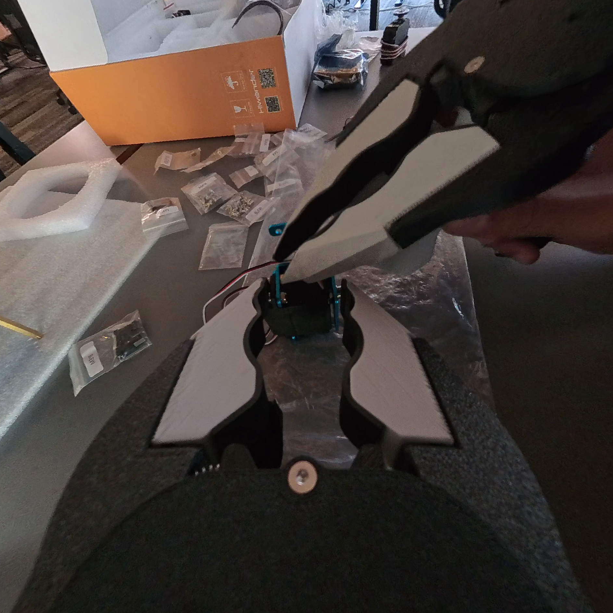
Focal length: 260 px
Need to know the nearer one: the surface at (165,369) or the surface at (301,214).
The surface at (165,369)
Need to know the nearer one: the surface at (570,112) or the surface at (451,73).
The surface at (570,112)
Need to know the nearer one: the surface at (531,339) or the surface at (407,442).
The surface at (407,442)
Depth of the surface at (548,498) from the viewer?
127 mm
Measure the surface at (570,112) to the surface at (531,339), straight line.
140 mm
